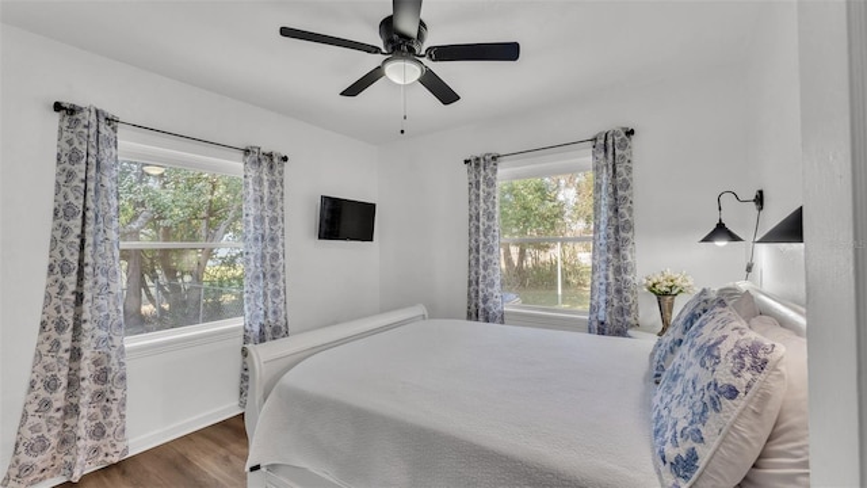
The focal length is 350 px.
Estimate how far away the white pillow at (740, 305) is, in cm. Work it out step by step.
Opposite edges: (725, 286), (757, 316)
Physical span ≈ 17.4 cm
Span in the image = √((757 - 725)² + (316 - 286)²) = 44 px
Depth = focal length × physical span / span in the image = 350 × 17.4 / 44 = 138.4 cm
